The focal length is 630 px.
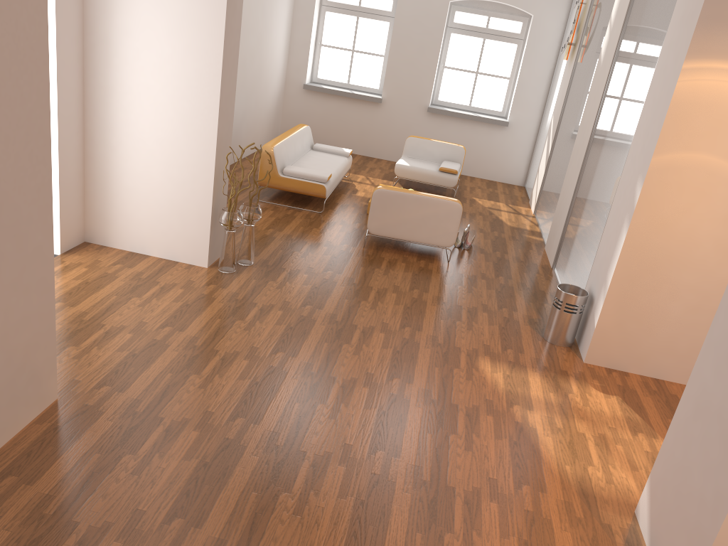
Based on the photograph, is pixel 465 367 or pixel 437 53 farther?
pixel 437 53

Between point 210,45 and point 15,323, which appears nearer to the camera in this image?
point 15,323

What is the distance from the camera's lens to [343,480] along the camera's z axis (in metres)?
3.19

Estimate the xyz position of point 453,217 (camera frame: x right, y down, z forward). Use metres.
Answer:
(0.89, -0.55, 6.26)

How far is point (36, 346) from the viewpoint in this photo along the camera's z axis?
3.14 m

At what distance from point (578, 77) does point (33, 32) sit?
6.67 m

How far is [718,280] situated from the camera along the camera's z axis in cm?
448

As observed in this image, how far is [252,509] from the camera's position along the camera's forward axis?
292cm

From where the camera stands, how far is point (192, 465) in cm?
312

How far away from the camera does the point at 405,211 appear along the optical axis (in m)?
6.27

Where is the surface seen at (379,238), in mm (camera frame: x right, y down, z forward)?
(174, -375, 6851)

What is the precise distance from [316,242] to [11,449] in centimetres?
377

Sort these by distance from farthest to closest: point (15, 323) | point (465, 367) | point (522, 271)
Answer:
point (522, 271)
point (465, 367)
point (15, 323)

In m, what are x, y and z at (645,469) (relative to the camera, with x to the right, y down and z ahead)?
(1.65, 1.15, 3.70)

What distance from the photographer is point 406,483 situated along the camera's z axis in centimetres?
325

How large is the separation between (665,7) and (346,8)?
21.7 ft

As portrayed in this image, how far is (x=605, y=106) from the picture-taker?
6.01m

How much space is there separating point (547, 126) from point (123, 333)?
24.1 feet

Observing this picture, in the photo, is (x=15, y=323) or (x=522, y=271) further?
(x=522, y=271)

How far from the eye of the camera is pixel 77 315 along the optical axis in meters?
4.30

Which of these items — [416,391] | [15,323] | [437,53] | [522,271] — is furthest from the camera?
[437,53]

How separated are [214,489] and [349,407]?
1046 millimetres

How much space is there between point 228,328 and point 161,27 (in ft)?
7.62
